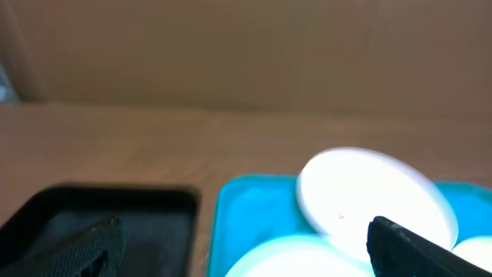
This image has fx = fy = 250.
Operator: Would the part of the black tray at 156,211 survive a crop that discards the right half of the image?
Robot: Yes
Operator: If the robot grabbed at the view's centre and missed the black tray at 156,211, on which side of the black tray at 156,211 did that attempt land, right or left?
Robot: Right
